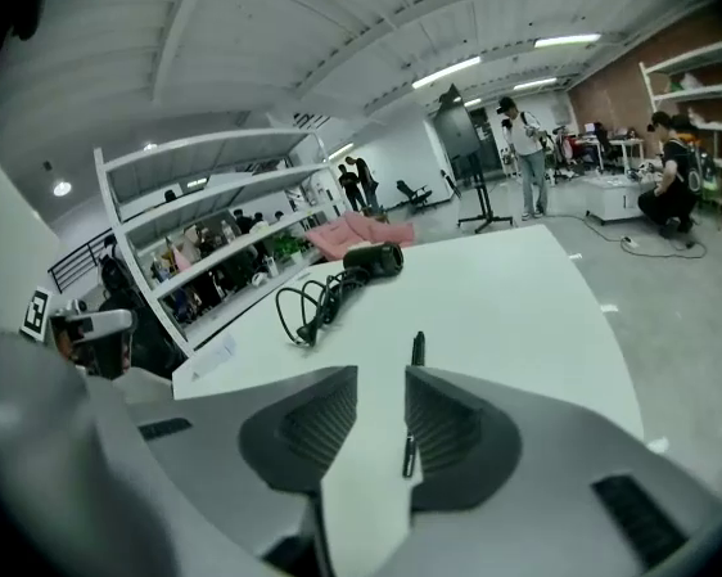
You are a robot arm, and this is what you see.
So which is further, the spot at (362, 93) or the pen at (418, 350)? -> spot at (362, 93)
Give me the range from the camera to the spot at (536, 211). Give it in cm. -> 195.1
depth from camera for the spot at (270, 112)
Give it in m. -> 1.858
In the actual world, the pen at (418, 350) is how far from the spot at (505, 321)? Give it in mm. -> 102
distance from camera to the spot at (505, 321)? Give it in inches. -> 7.0
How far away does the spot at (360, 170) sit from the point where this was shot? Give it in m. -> 3.962
